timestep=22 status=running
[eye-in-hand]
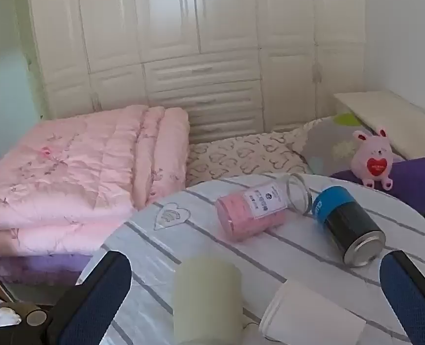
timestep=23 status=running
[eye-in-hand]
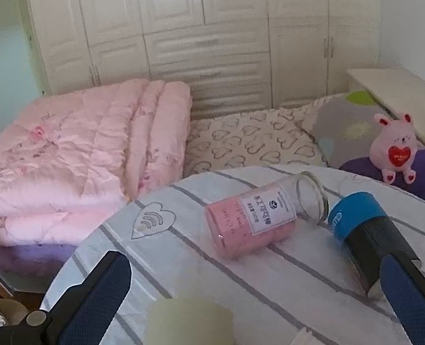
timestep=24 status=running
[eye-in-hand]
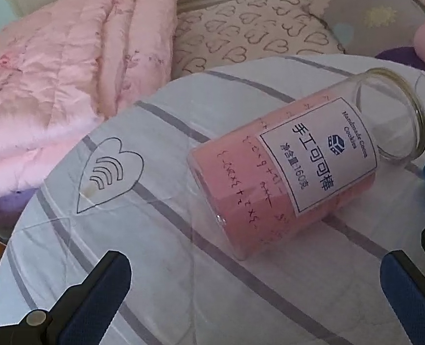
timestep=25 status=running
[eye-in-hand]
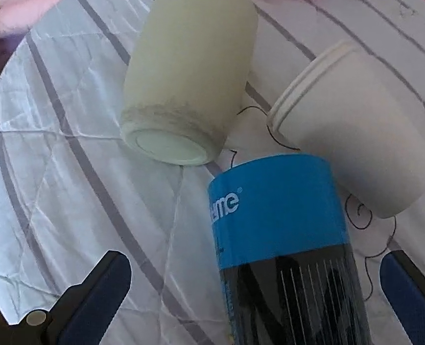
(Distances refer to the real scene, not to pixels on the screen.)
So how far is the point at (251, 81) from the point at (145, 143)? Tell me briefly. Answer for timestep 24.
The distance is about 0.3 ft.
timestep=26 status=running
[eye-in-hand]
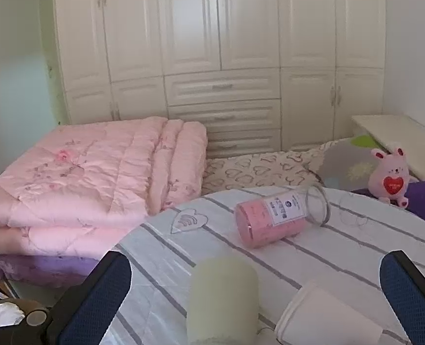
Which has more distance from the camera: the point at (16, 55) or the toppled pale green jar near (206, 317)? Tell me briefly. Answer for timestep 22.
The point at (16, 55) lies farther out.
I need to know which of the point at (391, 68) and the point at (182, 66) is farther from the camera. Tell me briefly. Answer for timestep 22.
I'd go with the point at (182, 66).
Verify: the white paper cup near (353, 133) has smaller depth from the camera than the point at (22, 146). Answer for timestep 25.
Yep
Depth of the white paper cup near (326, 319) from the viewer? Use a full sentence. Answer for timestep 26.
The camera is 0.8 ft from the white paper cup near (326, 319).
